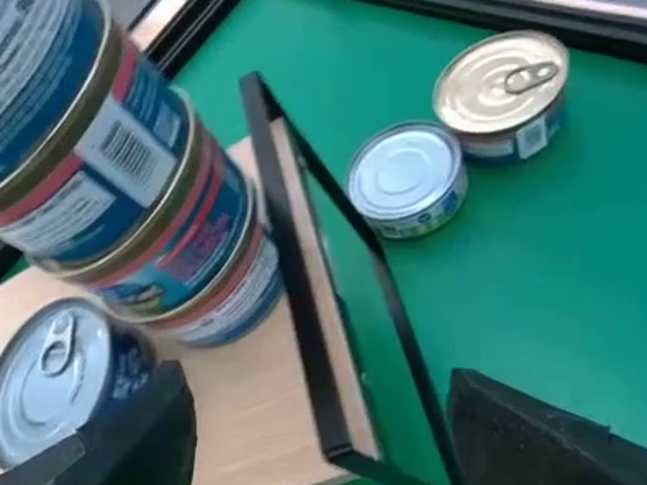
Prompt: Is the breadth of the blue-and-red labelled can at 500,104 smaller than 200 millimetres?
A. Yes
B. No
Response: A.

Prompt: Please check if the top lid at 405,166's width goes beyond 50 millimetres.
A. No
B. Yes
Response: B.

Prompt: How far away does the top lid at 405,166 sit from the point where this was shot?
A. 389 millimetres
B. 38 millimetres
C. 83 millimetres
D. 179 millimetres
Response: A.

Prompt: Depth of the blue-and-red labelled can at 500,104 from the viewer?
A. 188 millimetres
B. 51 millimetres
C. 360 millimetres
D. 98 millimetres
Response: C.

